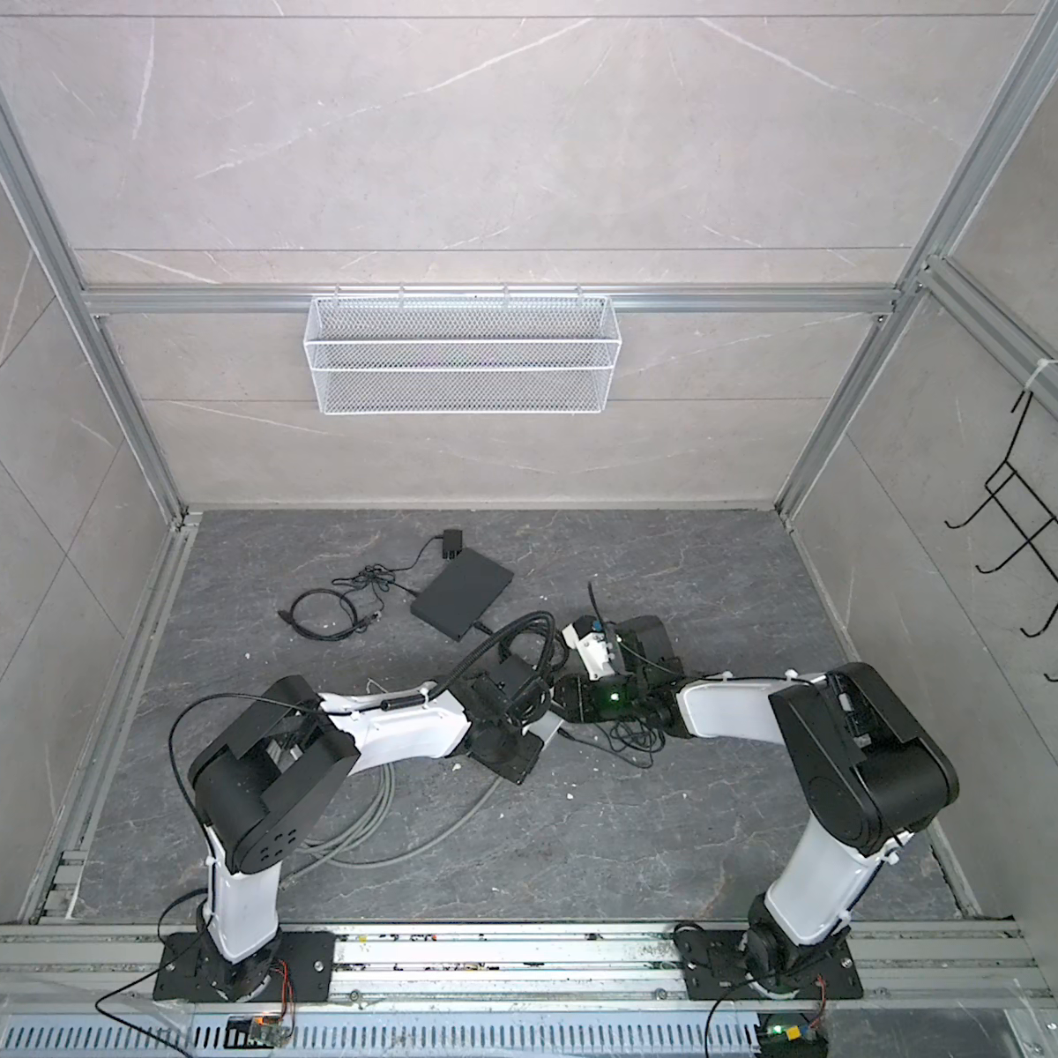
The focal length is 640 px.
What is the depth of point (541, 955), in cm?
76.5
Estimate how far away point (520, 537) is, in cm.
119.3
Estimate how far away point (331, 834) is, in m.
0.852
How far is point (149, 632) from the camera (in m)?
1.082
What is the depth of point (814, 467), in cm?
117.8
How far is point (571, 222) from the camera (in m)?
0.868
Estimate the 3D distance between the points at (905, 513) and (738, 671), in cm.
34.9
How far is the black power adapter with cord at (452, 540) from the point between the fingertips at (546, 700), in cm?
35.4
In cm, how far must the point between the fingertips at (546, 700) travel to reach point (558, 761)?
8.8
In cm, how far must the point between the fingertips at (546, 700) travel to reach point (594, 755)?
10.2
